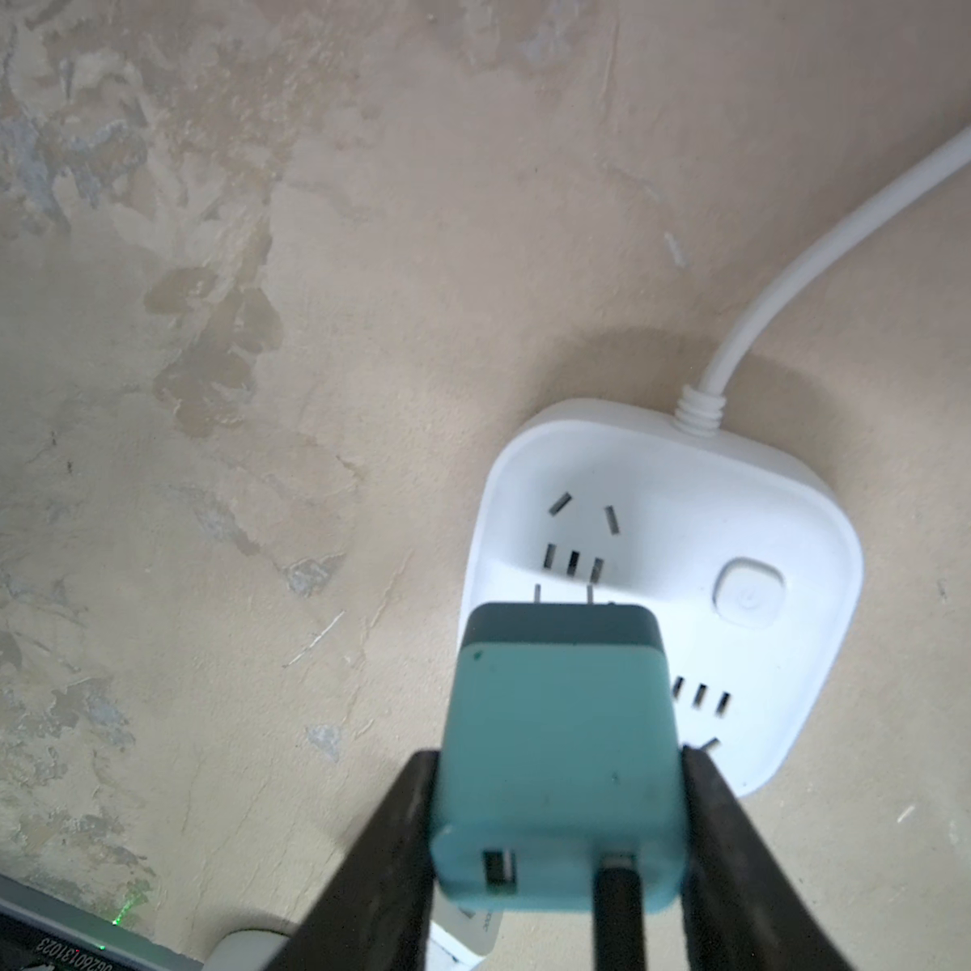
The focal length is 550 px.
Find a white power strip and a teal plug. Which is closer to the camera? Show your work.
White power strip: at (628, 510), depth ~ 13.6 cm
Teal plug: at (558, 797), depth ~ 8.1 cm
Depths: 8.1 < 13.6
Closer: teal plug
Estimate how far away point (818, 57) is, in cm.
12.5
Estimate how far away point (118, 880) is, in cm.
28.2
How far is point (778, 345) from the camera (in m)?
0.145
